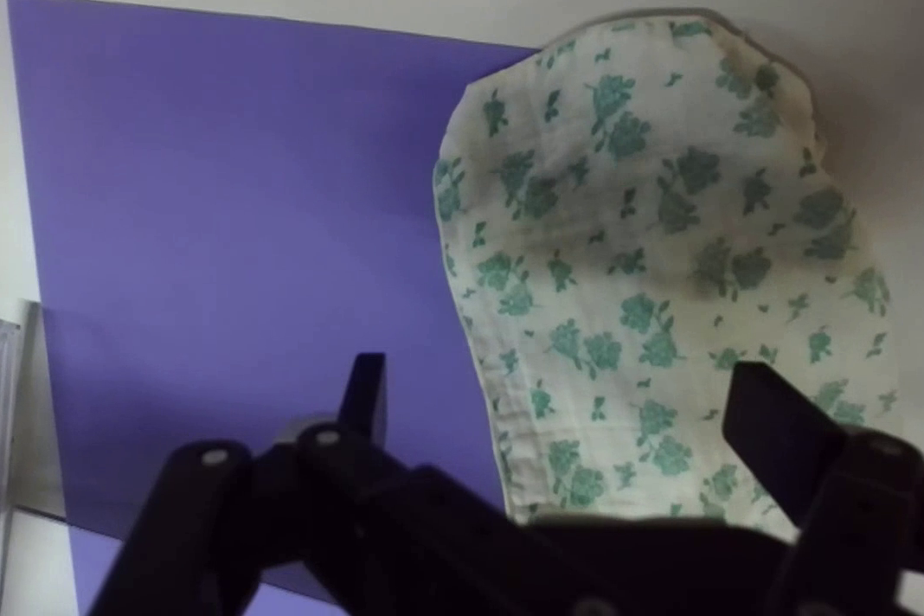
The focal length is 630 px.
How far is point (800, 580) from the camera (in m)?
0.074
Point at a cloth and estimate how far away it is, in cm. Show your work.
Pixel: (655, 242)
Endpoints: (467, 336), (865, 236)
Span in the image = sqrt((865 - 467)^2 + (336 - 236)^2) = 410 px
Physical span ≈ 13.8 cm
Distance = focal length * physical span / span in the image = 630 * 13.8 / 410 = 21.2 cm
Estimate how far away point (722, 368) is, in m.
0.220
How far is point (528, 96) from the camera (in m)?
0.216
